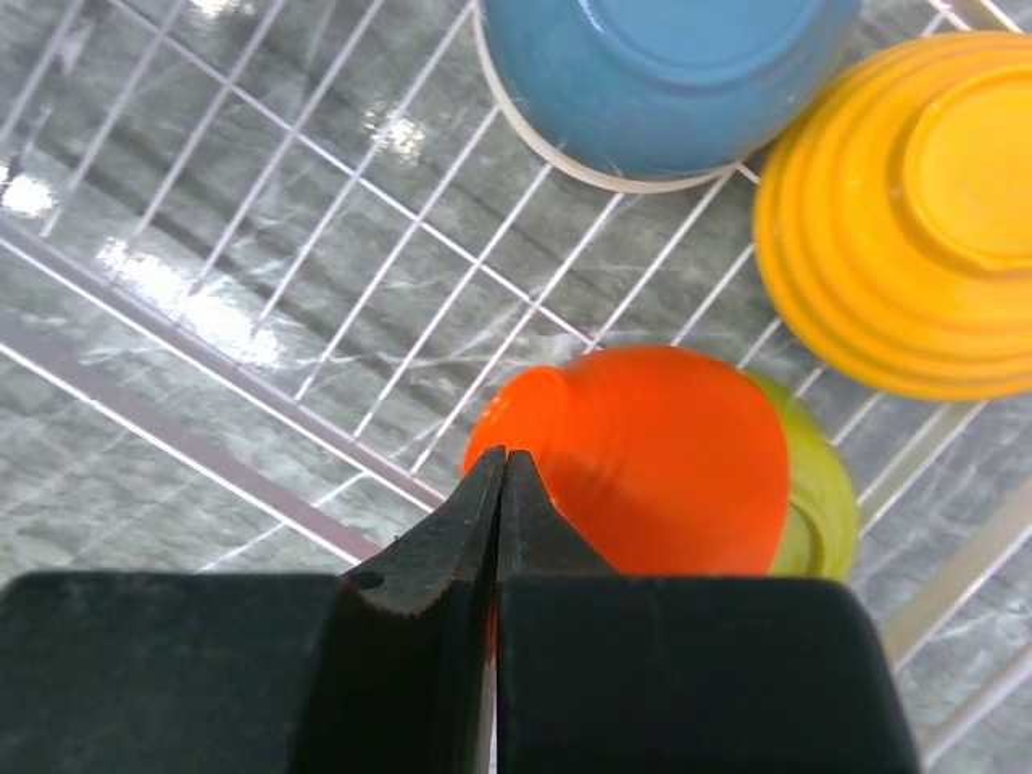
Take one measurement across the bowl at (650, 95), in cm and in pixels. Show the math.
Real size ≈ 9.9 cm
Edges: (495, 96), (811, 96)
Apparent size = 811 − 495 = 316 px
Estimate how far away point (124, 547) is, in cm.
30.4
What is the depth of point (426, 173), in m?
0.269
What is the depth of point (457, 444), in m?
0.299
